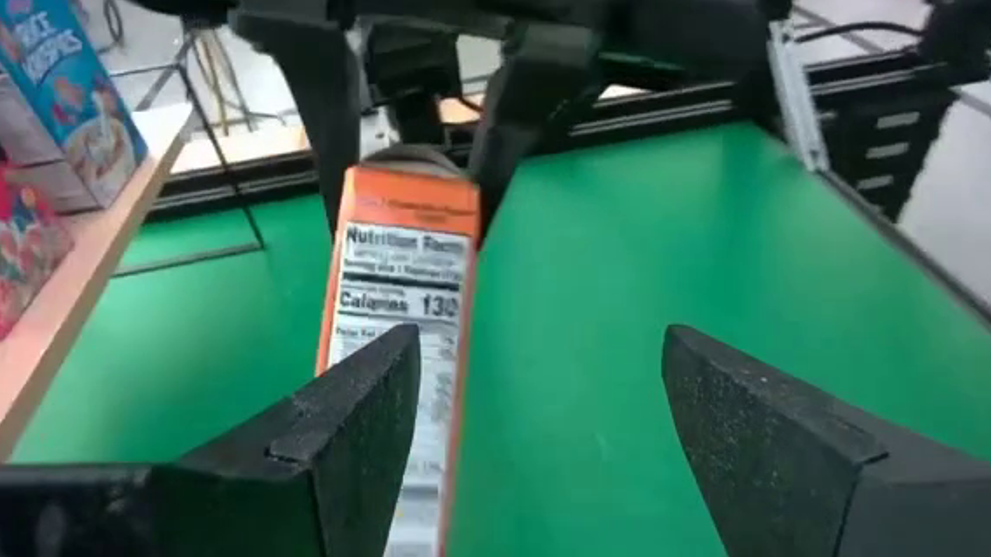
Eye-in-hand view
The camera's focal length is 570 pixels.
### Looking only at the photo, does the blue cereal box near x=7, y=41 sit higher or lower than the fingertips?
higher

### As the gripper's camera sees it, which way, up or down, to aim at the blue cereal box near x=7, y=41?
up

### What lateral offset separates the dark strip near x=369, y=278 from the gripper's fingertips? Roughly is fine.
4 cm left

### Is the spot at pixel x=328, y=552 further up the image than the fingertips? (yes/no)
no

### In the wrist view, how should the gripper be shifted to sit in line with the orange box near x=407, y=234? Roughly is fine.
3 cm left and 1 cm up

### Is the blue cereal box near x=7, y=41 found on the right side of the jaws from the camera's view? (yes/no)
no

